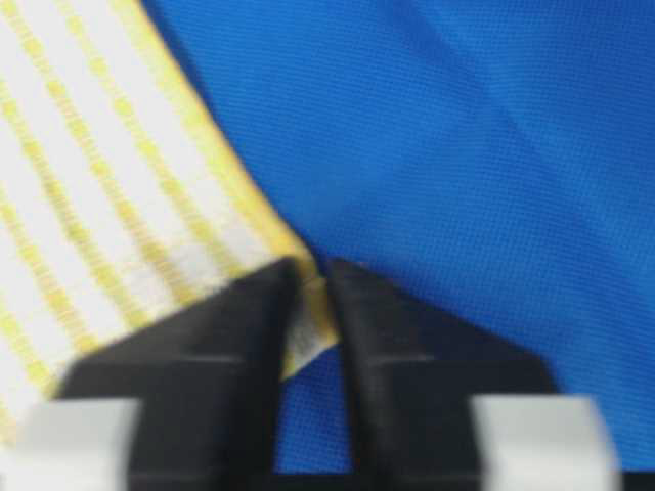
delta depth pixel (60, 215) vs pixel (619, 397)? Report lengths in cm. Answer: 2.8cm
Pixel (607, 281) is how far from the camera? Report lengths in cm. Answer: 14.1cm
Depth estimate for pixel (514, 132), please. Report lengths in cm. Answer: 14.8cm
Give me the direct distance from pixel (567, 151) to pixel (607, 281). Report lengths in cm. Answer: 2.9cm
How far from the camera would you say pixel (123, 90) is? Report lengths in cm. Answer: 16.8cm
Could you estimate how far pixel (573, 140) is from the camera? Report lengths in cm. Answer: 14.4cm
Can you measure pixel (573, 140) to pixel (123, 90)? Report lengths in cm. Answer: 10.9cm
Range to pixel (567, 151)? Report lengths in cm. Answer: 14.4cm
